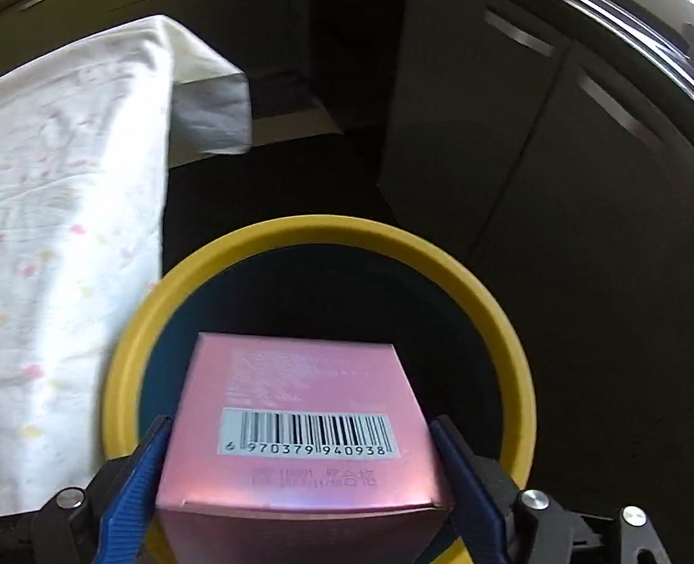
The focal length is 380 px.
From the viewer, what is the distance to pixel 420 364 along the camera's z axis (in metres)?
0.266

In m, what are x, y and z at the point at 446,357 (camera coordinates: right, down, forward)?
(0.067, 0.048, 0.244)

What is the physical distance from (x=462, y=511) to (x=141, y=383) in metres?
0.175

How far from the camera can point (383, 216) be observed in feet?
3.453

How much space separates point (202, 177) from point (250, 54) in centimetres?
67.0

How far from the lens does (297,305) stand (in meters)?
0.272

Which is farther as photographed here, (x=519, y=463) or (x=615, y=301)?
(x=615, y=301)

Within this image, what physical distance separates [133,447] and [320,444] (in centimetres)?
12.2

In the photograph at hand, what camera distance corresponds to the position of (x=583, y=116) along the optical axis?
0.362 metres

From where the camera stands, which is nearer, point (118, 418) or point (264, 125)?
point (118, 418)

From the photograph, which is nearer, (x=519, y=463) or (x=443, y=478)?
(x=443, y=478)

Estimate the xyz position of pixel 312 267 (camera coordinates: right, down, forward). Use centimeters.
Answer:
(-2.2, -1.0, 25.0)

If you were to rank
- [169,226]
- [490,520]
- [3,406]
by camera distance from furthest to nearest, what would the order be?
[169,226] > [3,406] > [490,520]

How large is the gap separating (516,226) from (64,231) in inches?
22.62

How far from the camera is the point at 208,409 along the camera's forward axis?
0.100 metres

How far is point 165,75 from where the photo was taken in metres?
0.280

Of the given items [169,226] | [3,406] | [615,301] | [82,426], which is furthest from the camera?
[169,226]

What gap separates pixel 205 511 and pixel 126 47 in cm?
40.4

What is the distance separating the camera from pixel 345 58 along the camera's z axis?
97.6 centimetres

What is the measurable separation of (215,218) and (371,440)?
1.030 m

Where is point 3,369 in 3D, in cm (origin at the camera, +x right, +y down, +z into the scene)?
(-16.2, 3.7, 12.3)

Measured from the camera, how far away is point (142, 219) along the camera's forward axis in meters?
0.230

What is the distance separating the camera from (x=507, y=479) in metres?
0.080
